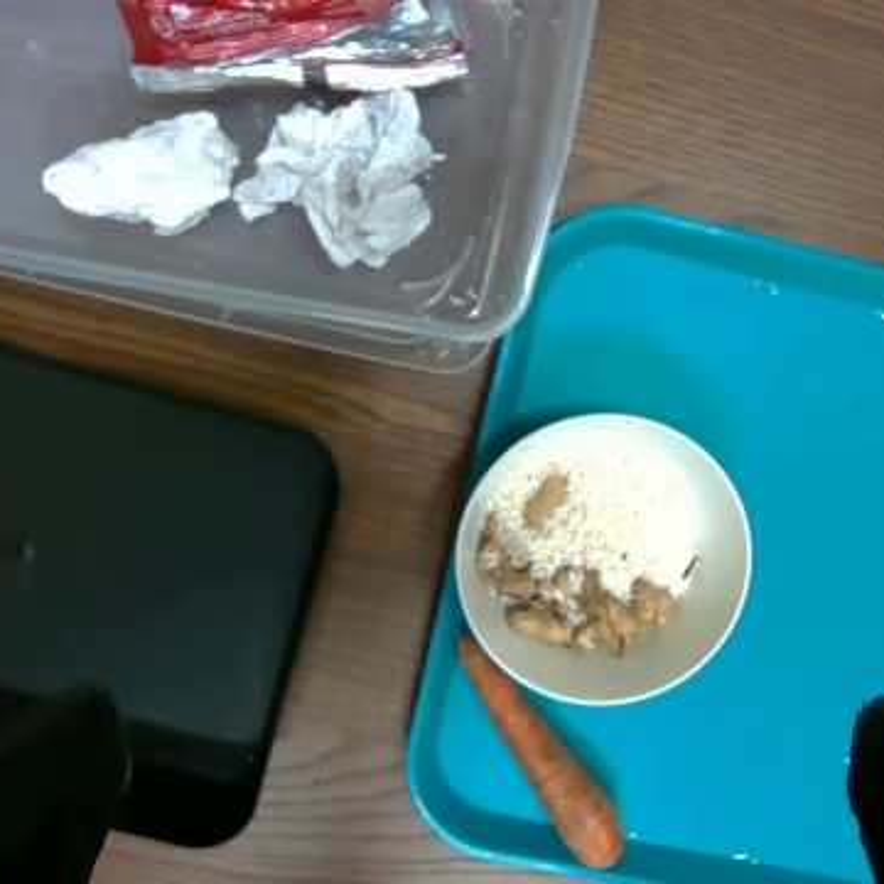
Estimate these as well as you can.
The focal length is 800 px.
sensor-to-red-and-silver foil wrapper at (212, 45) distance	29.4 centimetres
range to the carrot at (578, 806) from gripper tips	28.9 centimetres
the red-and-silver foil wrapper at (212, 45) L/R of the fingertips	left
